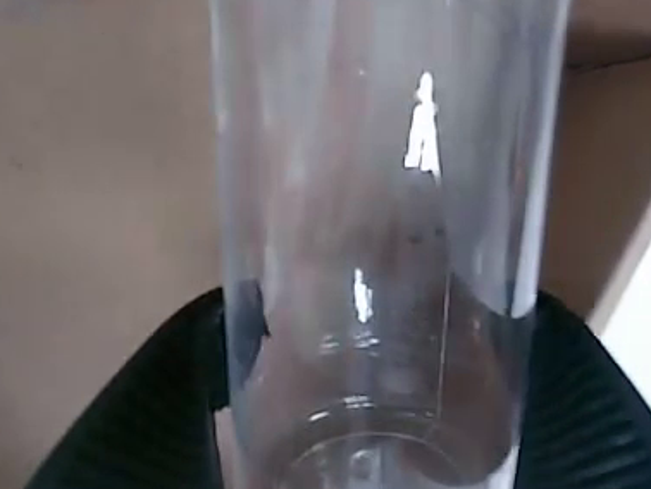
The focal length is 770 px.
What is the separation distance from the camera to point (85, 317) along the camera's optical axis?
0.190 m

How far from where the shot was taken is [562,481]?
91mm

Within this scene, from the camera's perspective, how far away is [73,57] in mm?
185

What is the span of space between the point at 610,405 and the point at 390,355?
43mm

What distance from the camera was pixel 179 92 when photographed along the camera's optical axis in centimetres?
18.9

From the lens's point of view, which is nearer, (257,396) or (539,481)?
(539,481)

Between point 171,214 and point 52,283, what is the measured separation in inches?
1.20

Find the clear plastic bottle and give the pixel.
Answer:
[386,157]

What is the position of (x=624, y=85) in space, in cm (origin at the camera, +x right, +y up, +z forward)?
(6.6, 3.6, 16.6)

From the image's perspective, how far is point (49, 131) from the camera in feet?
0.609

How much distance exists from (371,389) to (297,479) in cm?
1.9

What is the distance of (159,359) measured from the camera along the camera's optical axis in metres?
0.116

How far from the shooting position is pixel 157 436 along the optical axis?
0.335ft

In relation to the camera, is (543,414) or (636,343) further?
(636,343)

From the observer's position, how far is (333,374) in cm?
13.5

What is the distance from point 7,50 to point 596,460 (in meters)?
0.154

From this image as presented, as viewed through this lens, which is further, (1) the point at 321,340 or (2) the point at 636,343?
(2) the point at 636,343

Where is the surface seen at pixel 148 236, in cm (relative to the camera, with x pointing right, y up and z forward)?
(-4.2, 0.2, 19.1)
